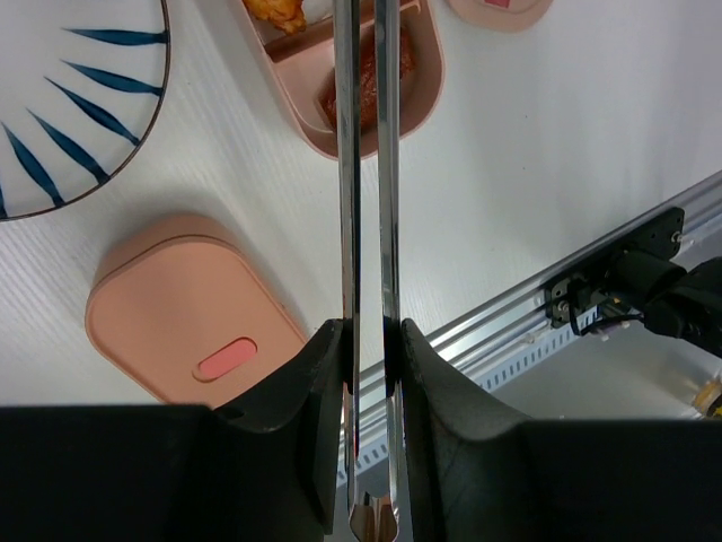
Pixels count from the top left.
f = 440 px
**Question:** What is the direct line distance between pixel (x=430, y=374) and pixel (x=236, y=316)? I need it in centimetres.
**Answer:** 21.6

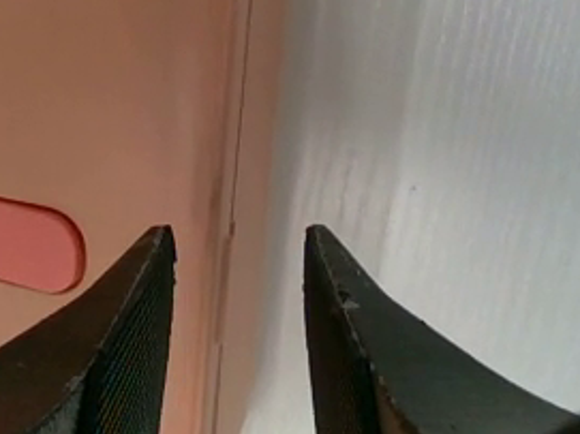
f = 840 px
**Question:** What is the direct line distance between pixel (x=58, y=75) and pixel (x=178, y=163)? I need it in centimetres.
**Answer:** 2.8

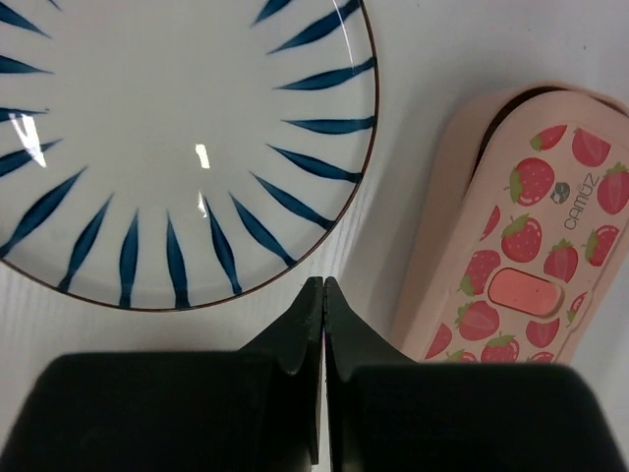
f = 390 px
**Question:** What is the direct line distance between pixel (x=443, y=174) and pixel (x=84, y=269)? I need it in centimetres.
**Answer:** 18.7

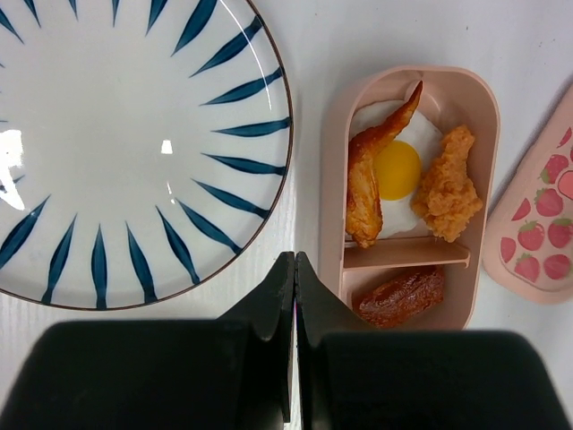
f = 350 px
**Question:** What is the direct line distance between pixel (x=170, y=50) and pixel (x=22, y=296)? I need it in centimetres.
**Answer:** 15.5

